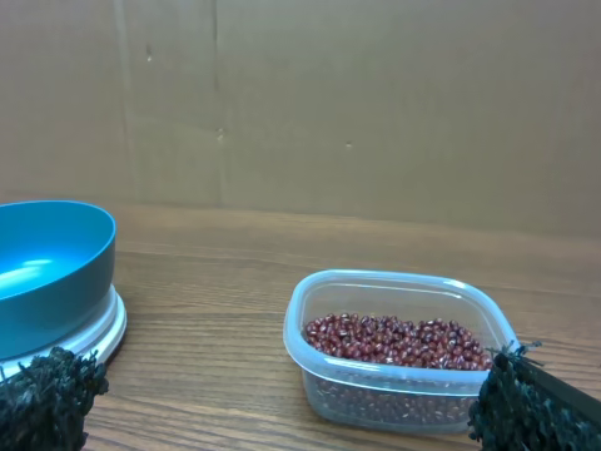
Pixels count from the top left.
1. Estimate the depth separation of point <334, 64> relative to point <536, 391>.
47 cm
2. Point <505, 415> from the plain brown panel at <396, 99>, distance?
52 cm
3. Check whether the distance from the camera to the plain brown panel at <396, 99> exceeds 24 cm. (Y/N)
Y
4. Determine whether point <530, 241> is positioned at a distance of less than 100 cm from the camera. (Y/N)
Y
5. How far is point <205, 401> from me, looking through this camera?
31 cm
